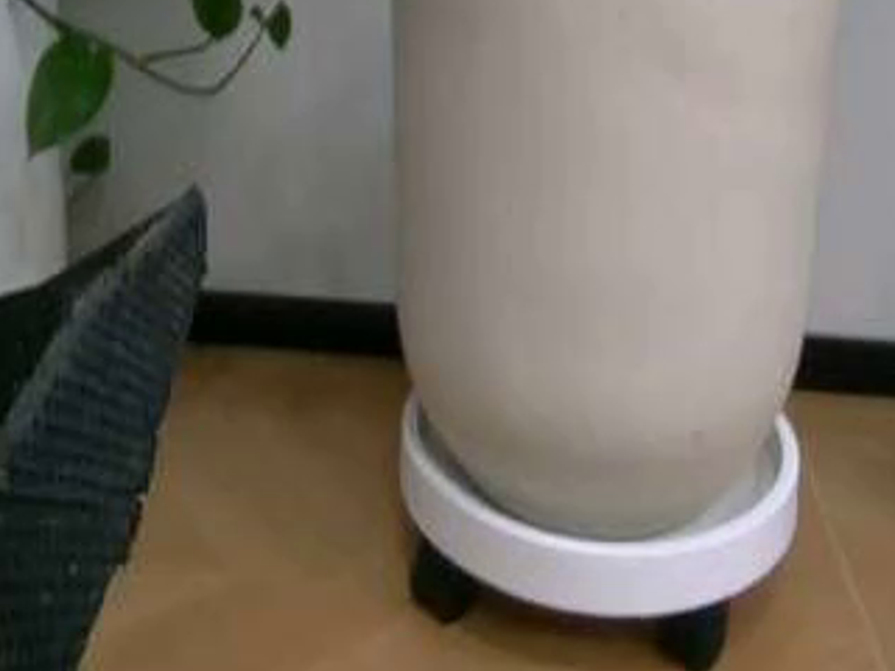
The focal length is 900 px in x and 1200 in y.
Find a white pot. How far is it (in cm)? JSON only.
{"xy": [613, 32], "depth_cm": 66.3}
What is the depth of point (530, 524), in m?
0.789
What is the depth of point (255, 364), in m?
1.273
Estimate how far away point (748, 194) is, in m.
0.702
